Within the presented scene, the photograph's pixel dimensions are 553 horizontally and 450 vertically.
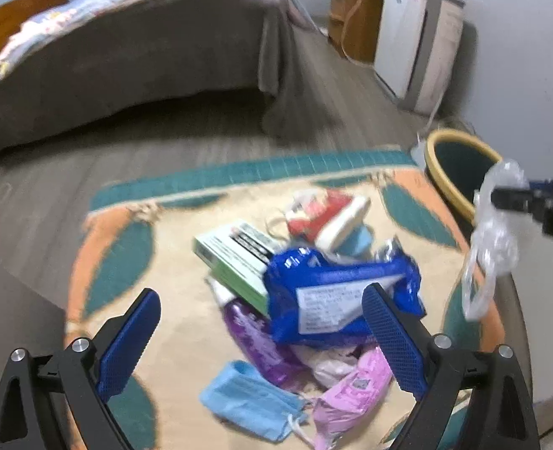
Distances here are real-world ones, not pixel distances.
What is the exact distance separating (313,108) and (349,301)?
899 millimetres

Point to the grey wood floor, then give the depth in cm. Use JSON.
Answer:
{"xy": [161, 138], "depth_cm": 78.3}

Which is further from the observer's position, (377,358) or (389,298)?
(377,358)

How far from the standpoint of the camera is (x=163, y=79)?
0.659 meters

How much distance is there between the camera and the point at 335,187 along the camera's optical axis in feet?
1.103

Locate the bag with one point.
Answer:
(493, 234)

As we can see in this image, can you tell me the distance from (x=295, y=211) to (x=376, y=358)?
172mm

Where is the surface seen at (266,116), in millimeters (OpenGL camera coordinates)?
(-29, 340, -764)

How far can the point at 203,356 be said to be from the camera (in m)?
0.215

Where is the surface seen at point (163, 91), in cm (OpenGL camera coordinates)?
(-35.9, 42.7, -69.2)

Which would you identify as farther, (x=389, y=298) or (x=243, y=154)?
(x=243, y=154)

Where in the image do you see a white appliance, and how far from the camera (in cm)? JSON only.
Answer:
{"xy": [418, 41], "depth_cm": 71.7}

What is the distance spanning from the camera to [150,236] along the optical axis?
0.286m

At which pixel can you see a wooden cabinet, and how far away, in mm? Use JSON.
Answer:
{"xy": [355, 24], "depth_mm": 1147}

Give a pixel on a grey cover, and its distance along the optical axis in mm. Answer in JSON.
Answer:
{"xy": [115, 54], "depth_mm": 567}

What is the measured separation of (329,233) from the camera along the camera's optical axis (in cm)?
23.6

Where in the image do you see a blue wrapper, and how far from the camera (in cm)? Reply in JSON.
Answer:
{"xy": [338, 293], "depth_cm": 18.1}

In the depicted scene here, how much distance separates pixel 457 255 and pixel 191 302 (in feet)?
1.056

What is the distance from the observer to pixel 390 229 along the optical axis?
301mm

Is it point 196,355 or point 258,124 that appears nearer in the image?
point 196,355

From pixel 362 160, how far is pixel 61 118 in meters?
1.093

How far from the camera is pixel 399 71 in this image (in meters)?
0.903

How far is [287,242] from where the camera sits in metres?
0.293
